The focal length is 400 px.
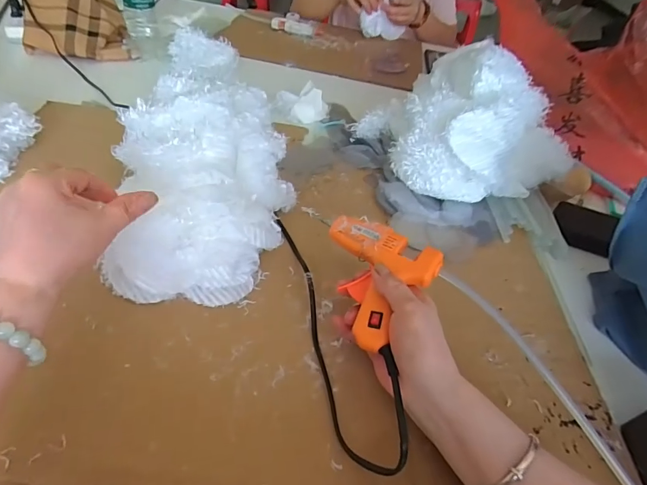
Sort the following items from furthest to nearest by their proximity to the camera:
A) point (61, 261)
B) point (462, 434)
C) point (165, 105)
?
point (165, 105), point (462, 434), point (61, 261)

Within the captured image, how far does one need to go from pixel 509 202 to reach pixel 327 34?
28.17 inches

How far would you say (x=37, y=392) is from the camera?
0.998ft

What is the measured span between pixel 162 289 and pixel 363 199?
299mm

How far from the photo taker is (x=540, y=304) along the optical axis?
0.463 m

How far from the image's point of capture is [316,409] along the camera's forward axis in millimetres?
335

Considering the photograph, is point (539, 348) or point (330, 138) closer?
point (539, 348)

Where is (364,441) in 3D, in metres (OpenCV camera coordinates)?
(0.032, 0.158, 0.317)

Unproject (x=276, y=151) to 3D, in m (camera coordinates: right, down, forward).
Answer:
(-0.062, -0.120, 0.516)

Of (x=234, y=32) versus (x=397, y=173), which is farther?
(x=234, y=32)

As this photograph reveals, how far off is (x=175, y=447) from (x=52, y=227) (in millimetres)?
186

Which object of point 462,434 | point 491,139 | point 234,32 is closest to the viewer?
point 462,434

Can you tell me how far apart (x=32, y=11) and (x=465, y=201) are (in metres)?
0.878

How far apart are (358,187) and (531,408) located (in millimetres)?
344

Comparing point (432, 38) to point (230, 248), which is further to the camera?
point (432, 38)

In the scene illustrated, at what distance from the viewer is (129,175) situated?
0.494 m

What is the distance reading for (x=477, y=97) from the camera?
1.882 ft

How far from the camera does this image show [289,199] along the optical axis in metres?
0.514

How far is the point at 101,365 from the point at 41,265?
12.0 cm

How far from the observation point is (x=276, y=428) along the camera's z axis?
1.054 ft

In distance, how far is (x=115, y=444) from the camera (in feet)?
0.967

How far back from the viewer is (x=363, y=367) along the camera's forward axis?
365mm

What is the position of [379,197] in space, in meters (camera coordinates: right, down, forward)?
(0.077, -0.063, 0.559)
